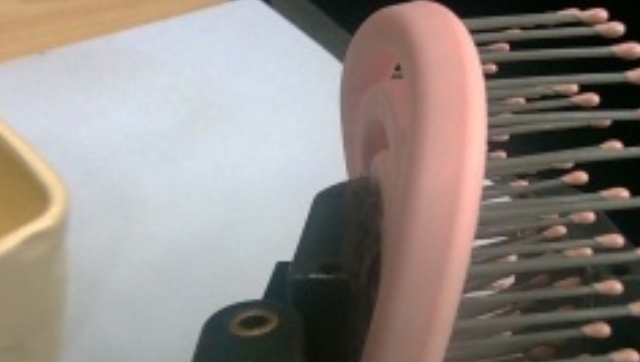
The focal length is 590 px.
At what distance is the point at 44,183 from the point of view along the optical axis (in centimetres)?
20.7

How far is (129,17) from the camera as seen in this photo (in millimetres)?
497

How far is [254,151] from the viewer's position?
41.0 centimetres

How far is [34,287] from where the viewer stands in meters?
0.211

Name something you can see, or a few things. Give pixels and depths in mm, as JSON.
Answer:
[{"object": "hairbrush", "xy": [423, 251], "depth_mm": 59}]

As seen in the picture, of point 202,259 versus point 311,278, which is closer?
point 311,278

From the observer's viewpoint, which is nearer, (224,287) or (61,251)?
(61,251)

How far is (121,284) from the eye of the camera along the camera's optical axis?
314 millimetres

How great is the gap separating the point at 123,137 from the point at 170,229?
0.075 meters

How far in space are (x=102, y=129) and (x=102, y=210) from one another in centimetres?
6.5

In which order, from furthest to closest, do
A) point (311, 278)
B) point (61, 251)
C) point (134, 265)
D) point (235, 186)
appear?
point (235, 186) → point (134, 265) → point (61, 251) → point (311, 278)

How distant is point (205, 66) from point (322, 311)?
1.308 feet

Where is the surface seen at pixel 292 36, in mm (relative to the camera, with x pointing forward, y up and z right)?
(517, 123, -21)

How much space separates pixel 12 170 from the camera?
0.222m

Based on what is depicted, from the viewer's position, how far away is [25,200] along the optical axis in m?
0.225

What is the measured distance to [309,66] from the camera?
49.7 cm

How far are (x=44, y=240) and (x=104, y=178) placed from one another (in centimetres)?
16.2

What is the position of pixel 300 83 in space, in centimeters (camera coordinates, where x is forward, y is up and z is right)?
(47.9, 7.7, -1.4)
